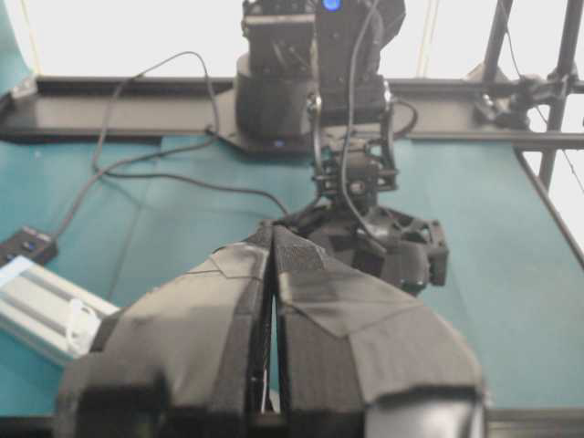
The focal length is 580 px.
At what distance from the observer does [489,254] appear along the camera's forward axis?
598 millimetres

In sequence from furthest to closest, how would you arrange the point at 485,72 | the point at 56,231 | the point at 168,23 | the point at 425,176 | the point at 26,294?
the point at 168,23 → the point at 485,72 → the point at 425,176 → the point at 56,231 → the point at 26,294

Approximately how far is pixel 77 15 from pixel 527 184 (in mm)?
1181

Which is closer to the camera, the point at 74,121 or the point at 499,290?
the point at 499,290

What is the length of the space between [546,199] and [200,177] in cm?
40.7

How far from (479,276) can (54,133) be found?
55.8 cm

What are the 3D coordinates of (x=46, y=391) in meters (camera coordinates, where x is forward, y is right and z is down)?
(0.455, -0.183, 0.139)

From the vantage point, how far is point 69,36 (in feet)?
4.806

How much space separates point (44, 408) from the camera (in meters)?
0.444

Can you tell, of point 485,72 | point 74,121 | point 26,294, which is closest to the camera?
point 26,294

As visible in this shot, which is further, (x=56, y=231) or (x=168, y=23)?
(x=168, y=23)

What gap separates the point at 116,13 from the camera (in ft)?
4.731

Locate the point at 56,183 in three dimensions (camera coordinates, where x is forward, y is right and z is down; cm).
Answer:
(68.5, -26.5, -3.7)

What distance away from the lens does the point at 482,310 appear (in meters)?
0.535

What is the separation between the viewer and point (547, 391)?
465 mm

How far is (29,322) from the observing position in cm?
48.2

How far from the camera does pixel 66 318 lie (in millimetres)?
484

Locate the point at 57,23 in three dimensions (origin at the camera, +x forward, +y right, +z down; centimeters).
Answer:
(144.4, -55.7, -47.9)

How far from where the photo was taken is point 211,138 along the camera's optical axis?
2.536ft

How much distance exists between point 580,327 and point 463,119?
0.391 metres

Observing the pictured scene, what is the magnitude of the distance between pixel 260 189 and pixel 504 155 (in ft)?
1.071

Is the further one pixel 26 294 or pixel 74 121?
pixel 74 121

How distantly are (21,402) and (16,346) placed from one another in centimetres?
6.0
